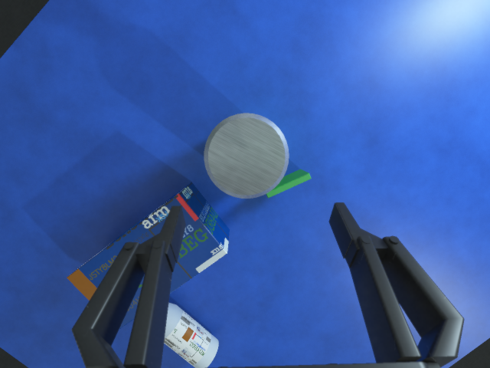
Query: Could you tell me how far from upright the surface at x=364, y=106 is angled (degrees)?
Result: About 90 degrees.
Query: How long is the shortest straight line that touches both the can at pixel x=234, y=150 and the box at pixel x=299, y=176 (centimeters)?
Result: About 1.6 cm.
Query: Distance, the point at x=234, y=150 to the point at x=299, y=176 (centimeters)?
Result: About 11.0 cm.
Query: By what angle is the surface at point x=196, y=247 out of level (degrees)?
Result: About 0 degrees.
